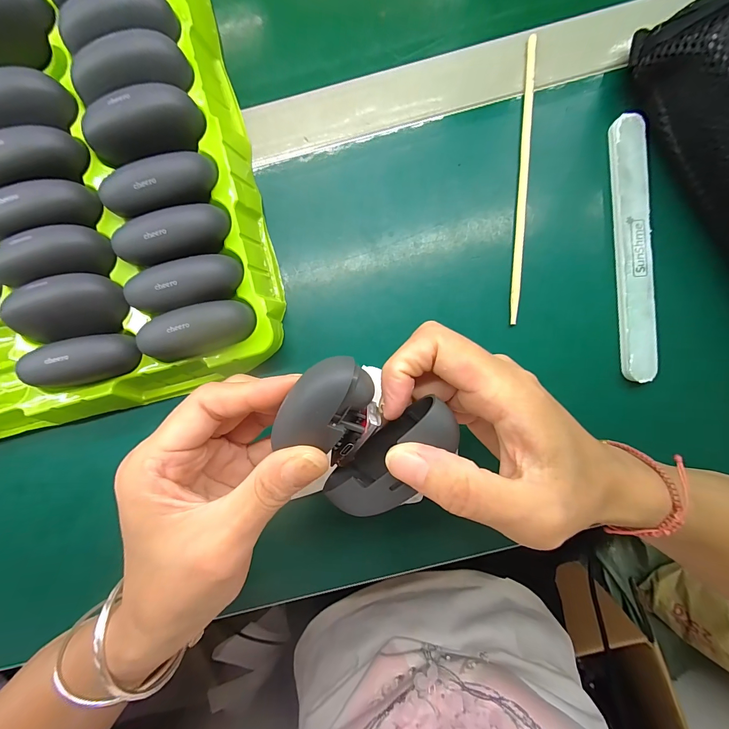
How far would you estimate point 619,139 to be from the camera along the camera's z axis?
21.7 cm

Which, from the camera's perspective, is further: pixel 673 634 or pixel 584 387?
pixel 673 634

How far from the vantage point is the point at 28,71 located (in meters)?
0.192

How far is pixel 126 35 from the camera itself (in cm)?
18.6

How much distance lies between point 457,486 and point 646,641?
70.0 centimetres

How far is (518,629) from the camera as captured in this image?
12.68 inches

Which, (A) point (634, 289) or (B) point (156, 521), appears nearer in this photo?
(B) point (156, 521)

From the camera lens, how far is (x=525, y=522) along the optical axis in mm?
117

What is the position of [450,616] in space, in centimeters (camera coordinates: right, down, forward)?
(8.7, 25.4, 33.1)

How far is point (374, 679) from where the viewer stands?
281 millimetres

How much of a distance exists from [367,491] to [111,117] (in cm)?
24.5

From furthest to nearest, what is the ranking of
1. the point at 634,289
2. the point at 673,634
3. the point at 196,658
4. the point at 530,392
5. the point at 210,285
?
1. the point at 196,658
2. the point at 673,634
3. the point at 634,289
4. the point at 210,285
5. the point at 530,392

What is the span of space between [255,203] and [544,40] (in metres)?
0.221

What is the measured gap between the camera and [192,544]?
128mm

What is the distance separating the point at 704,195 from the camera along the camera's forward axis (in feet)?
0.688

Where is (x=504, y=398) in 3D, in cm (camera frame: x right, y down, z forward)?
(5.4, 1.3, 12.7)

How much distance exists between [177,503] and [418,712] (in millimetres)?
237

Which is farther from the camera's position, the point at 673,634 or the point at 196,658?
the point at 196,658

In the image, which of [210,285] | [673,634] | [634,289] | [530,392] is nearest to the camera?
[530,392]

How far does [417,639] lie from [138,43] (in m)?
0.496

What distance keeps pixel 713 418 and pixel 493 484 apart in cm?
23.6

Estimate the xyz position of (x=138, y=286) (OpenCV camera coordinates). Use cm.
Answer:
(-12.8, -4.4, 18.7)

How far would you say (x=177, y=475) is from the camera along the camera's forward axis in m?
0.144
